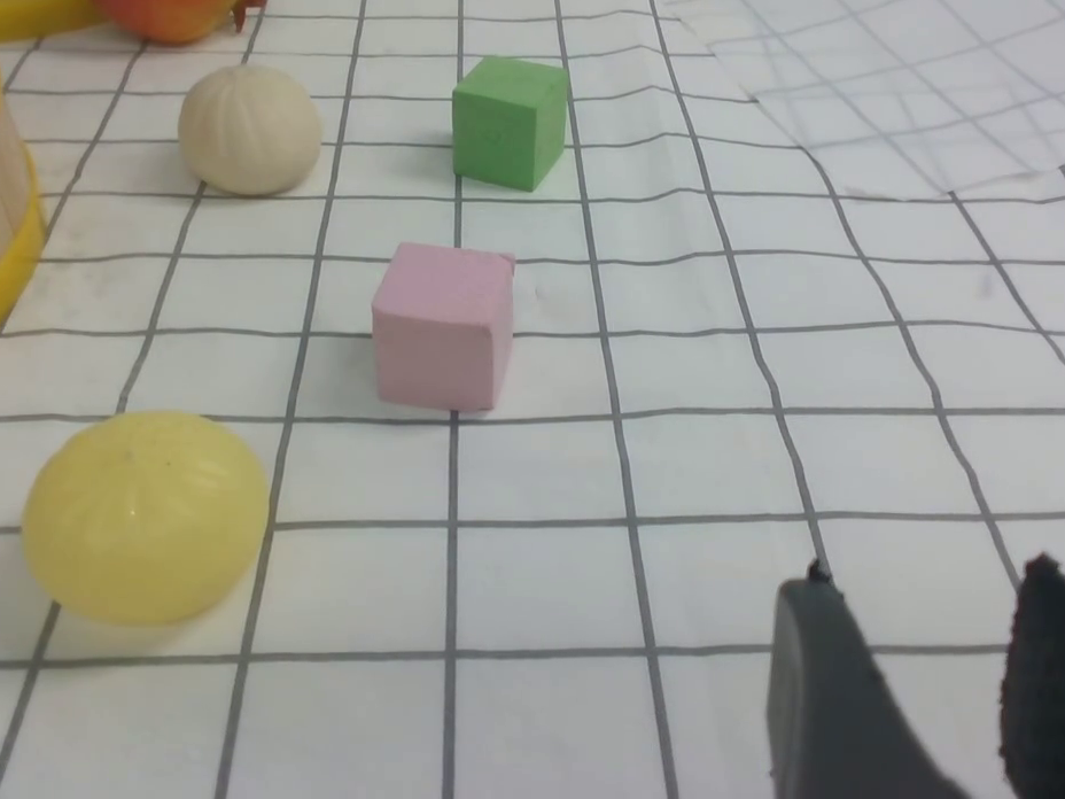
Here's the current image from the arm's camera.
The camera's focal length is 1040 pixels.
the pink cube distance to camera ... 29.6 centimeters
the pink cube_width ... 4.0 centimeters
